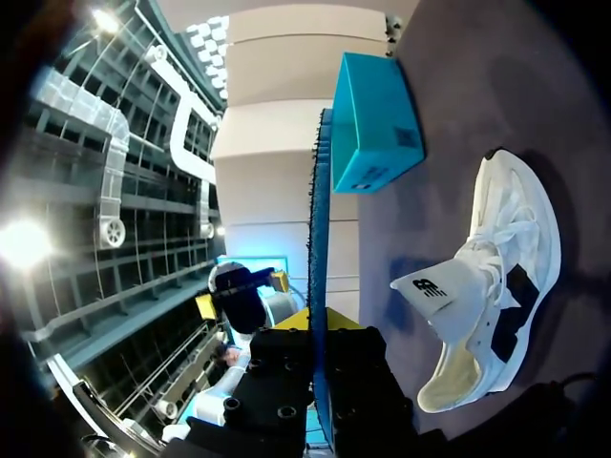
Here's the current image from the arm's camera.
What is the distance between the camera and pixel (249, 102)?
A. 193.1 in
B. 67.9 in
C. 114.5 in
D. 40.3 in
B
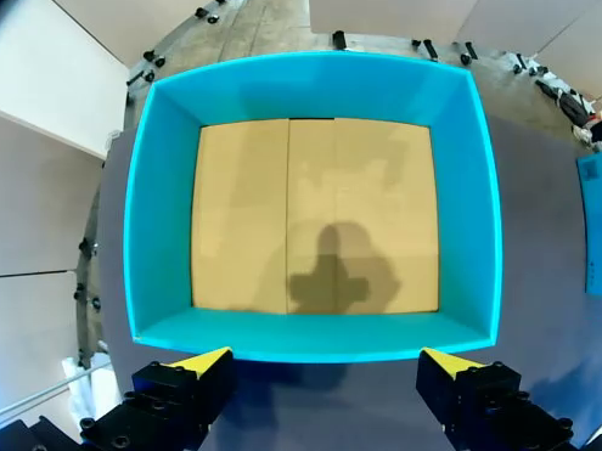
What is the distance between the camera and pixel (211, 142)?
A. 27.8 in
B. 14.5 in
B
